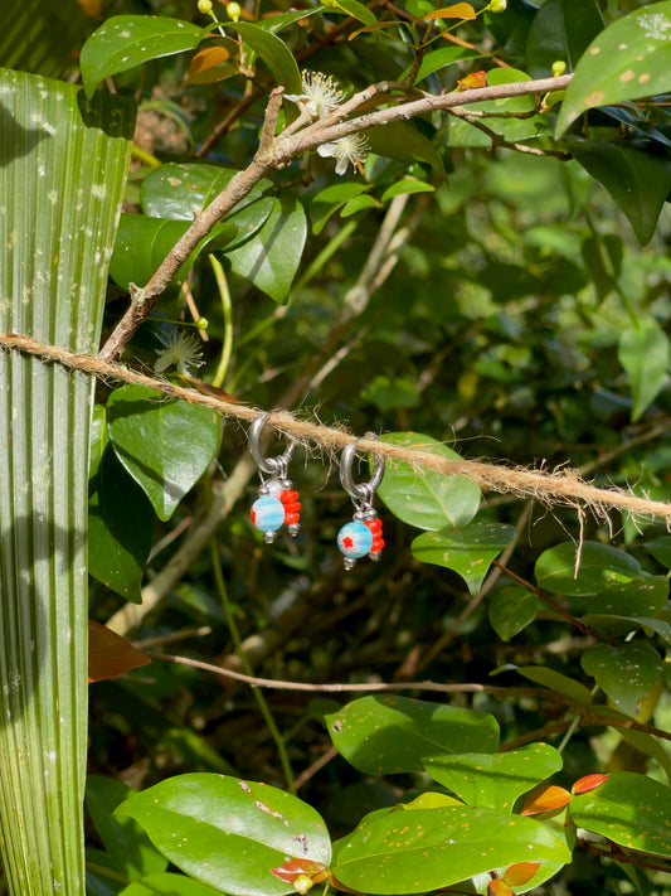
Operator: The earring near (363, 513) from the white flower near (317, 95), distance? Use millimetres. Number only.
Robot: 108
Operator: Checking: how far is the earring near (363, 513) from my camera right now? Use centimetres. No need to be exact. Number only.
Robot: 33
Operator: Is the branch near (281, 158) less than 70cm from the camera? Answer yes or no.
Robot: Yes
